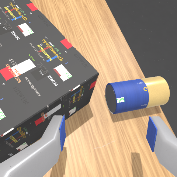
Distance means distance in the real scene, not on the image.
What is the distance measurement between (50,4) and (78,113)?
0.18 meters

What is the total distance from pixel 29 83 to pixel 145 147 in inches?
5.21

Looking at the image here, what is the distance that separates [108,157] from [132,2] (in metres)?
1.56

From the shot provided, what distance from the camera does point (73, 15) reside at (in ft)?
0.85

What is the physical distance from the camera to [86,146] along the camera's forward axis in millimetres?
173

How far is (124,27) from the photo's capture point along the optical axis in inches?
51.33

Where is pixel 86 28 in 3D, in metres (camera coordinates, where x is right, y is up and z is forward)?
(-0.003, 0.086, 0.251)

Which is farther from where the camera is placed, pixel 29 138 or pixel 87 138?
pixel 87 138

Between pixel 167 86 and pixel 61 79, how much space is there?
0.373ft

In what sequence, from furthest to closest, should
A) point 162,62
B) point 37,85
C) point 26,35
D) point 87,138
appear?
point 162,62 → point 87,138 → point 26,35 → point 37,85

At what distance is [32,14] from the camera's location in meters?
0.16

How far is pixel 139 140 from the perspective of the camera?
0.18 m

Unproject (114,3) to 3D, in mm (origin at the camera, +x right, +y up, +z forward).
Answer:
(210, 697, 1427)

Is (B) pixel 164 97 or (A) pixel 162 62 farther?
(A) pixel 162 62

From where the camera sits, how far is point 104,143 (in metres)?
0.18

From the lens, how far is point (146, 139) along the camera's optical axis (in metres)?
0.18

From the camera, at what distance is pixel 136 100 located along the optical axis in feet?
0.57
